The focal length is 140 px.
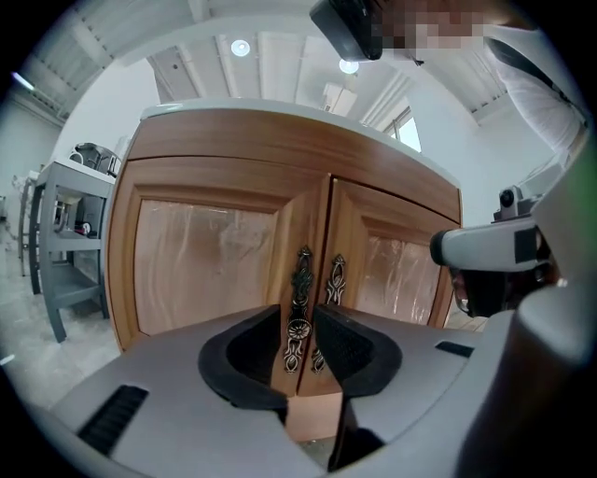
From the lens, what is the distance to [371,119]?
3.803 metres

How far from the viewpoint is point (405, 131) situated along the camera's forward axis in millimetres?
3031

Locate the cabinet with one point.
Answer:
(280, 159)
